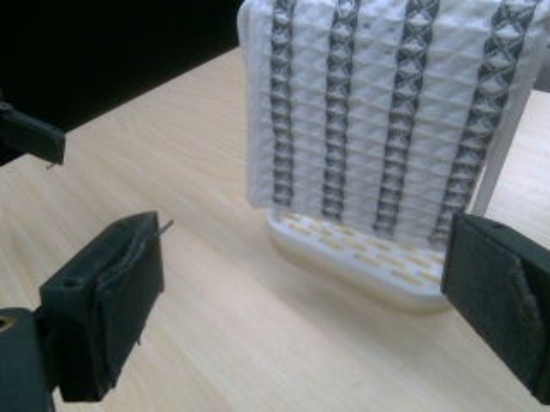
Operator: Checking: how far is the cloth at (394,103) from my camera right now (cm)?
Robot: Close to 18.9cm.
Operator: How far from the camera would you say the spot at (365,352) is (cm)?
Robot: 25.3cm or so.
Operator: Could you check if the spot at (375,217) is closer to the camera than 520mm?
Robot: yes
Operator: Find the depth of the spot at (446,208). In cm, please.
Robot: Around 21.7cm.
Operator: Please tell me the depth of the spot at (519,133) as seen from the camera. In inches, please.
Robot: The spot at (519,133) sits about 15.8in away.
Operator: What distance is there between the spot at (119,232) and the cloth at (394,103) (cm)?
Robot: Estimated: 15.4cm.
